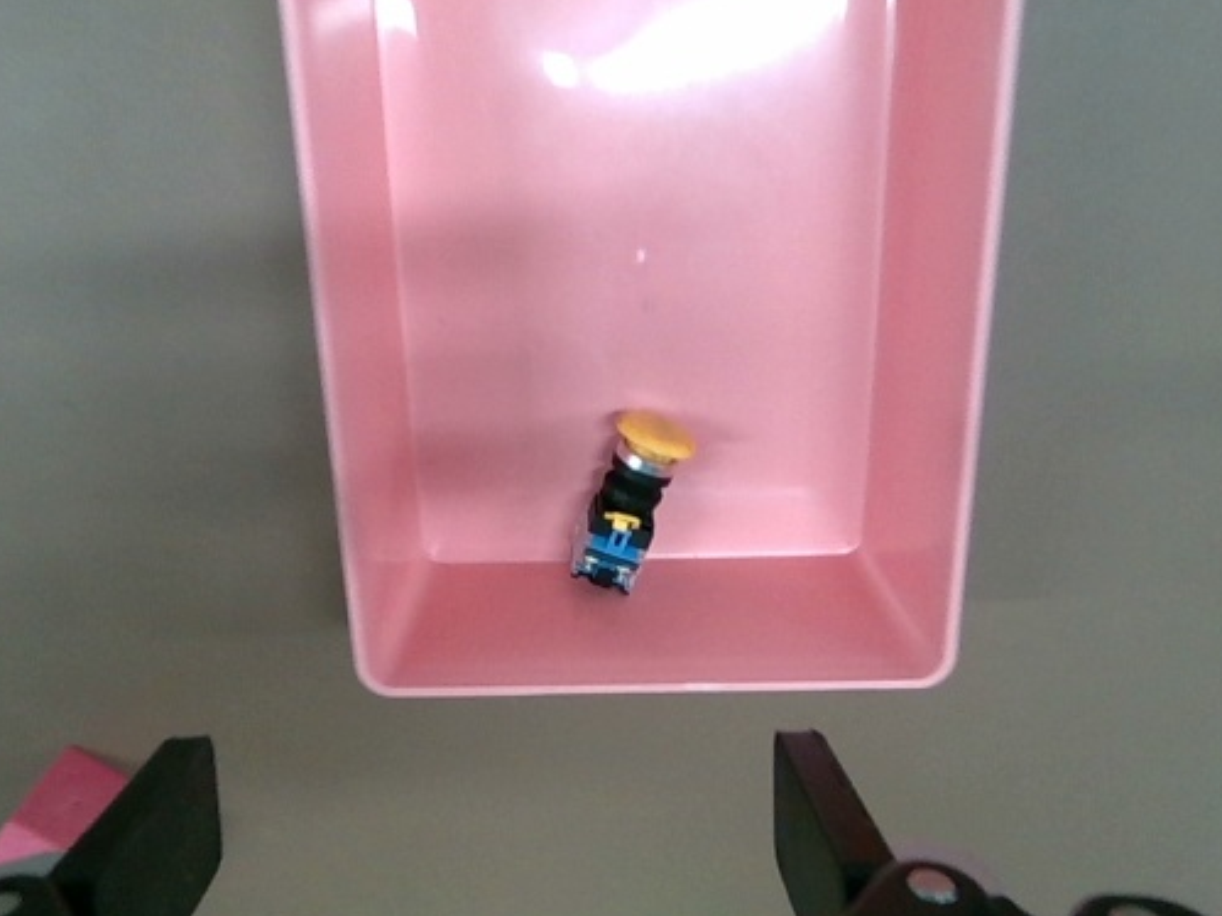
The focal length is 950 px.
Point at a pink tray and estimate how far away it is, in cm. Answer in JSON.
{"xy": [655, 84], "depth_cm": 40.8}
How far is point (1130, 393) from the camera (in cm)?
44.0
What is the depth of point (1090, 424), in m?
0.445
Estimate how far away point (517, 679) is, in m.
0.390
